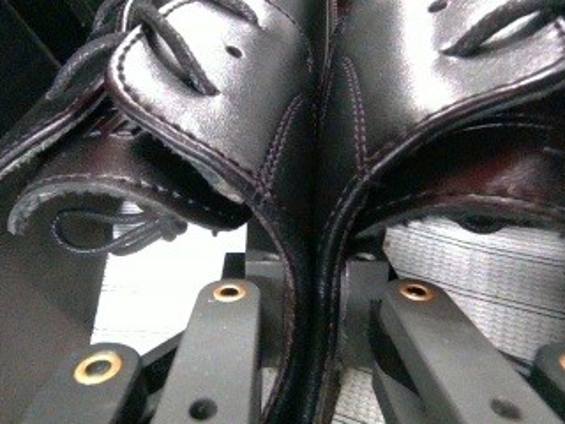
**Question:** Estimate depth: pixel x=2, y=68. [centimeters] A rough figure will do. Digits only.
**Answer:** 113

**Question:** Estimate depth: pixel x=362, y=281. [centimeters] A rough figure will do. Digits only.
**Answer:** 8

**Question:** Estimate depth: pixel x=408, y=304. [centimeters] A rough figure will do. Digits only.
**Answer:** 7

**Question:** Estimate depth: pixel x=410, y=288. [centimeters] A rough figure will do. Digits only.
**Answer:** 8

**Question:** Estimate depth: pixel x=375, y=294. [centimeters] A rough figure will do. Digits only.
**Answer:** 8

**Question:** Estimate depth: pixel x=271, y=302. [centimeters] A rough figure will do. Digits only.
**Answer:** 8

